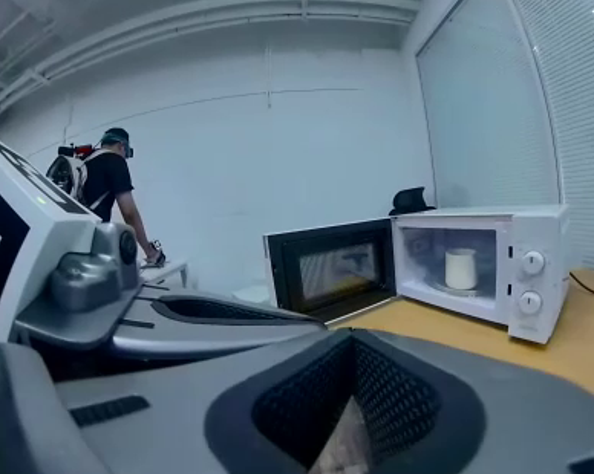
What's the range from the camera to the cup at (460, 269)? 49 centimetres
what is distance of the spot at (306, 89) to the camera 201 centimetres
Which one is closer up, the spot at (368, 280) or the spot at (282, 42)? The spot at (368, 280)
